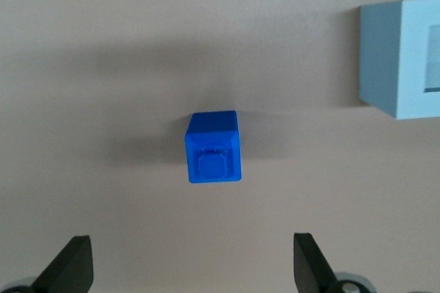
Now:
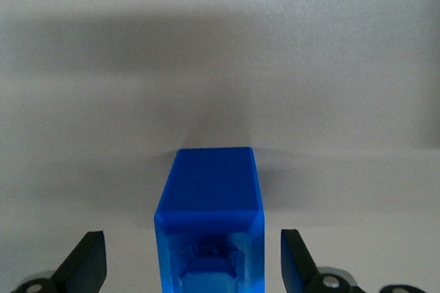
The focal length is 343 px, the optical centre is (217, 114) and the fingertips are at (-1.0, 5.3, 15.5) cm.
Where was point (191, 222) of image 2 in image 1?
[203, 138]
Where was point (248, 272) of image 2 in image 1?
[231, 165]
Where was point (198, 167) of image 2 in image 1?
[205, 119]
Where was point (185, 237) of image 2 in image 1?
[200, 145]
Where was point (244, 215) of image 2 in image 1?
[229, 133]
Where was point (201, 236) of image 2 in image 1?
[208, 144]
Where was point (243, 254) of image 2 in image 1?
[229, 153]
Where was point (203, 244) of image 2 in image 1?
[209, 148]
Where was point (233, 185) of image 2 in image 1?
[224, 124]
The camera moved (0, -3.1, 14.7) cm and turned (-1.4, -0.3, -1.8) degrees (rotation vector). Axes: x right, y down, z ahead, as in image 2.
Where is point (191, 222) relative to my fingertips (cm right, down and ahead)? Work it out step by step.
In image 1: (203, 138)
Lens distortion: small
With the camera's turn undone = (203, 138) rotated by (1.4, 0.3, 1.8) degrees = (204, 129)
Parallax in y = 129 - 222 = -93 px
Pixels from centre = 129 - 114 = 15 px
Depth = (focal length * move down - pixels from centre * move ahead) / parallax = (343 * (-3.1) - 15 * 14.7) / (-93) = (-1063.3 - 220.5) / (-93) = -1283.8 / (-93) = 13.8 cm
Right of the camera = (x - centre x) * depth / focal length = (191 - 217) * 13.8 / 343 = -1.0 cm
Down from the camera = (y - centre y) * depth / focal length = (222 - 114) * 13.8 / 343 = 4.3 cm
From the fingertips = (right, down, depth) - fingertips = (-1.0, 4.3, 13.8) - (-1.0, 5.3, 15.5) = (0.0, -1.0, -1.7) cm
If I closed now, would that point be between the fingertips? maybe
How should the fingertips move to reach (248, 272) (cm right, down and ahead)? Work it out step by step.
In image 1: (231, 165)
Lens distortion: small
With the camera's turn undone = (231, 165) rotated by (1.4, 0.3, 1.8) degrees = (231, 157)
Parallax in y = 157 - 272 = -115 px
Pixels from centre = 157 - 114 = 43 px
Depth = (focal length * move down - pixels from centre * move ahead) / parallax = (343 * (-3.1) - 43 * 14.7) / (-115) = (-1063.3 - 632.1) / (-115) = -1695.4 / (-115) = 14.7 cm
Right of the camera = (x - centre x) * depth / focal length = (248 - 217) * 14.7 / 343 = 1.3 cm
Down from the camera = (y - centre y) * depth / focal length = (272 - 114) * 14.7 / 343 = 6.8 cm
From the fingertips = (right, down, depth) - fingertips = (1.3, 6.8, 14.7) - (-1.0, 5.3, 15.5) = (2.3, 1.5, -0.8) cm
If I closed now, would that point be between the fingertips? maybe
